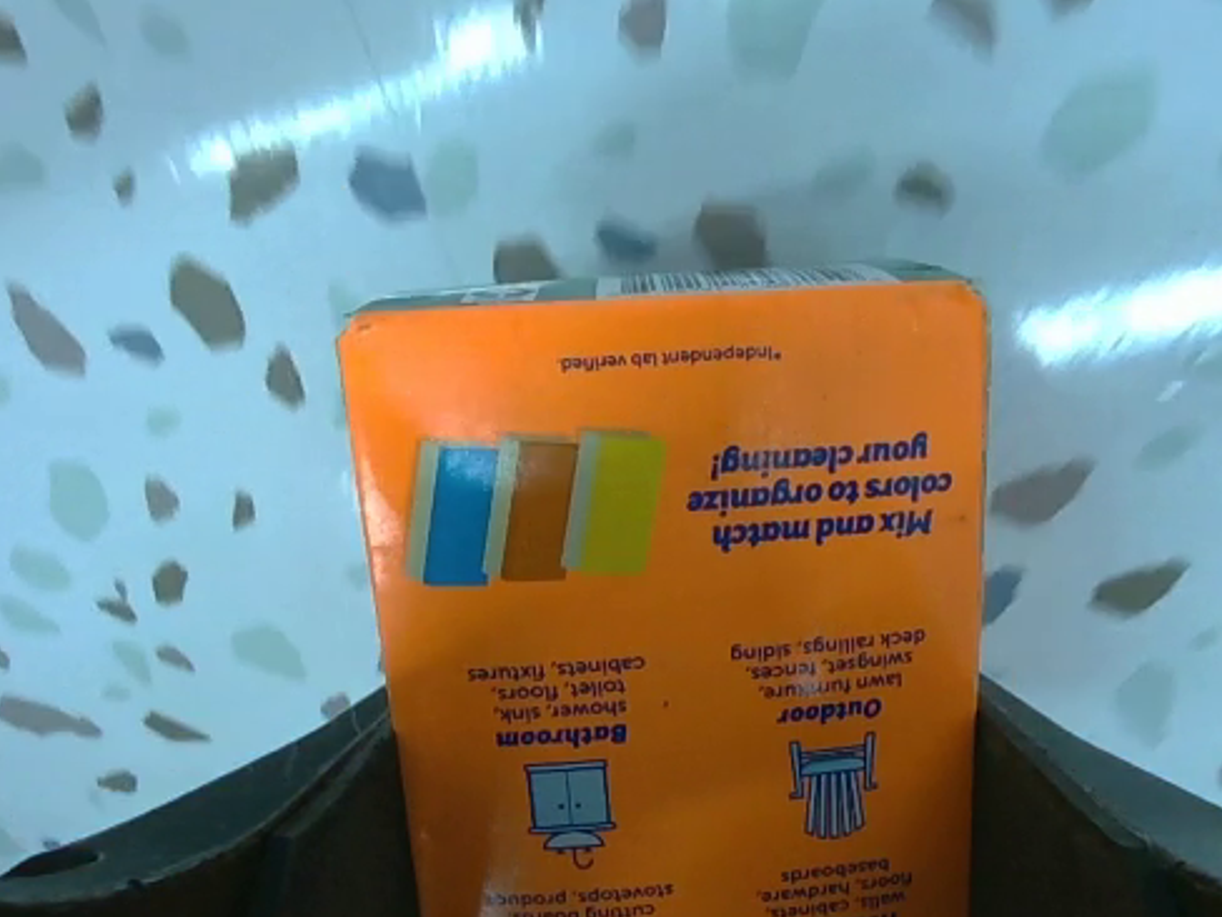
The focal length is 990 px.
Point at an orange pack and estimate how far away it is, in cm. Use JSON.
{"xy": [672, 507], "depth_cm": 10.4}
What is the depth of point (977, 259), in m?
0.179
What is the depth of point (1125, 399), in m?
0.187
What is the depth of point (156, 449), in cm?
22.1
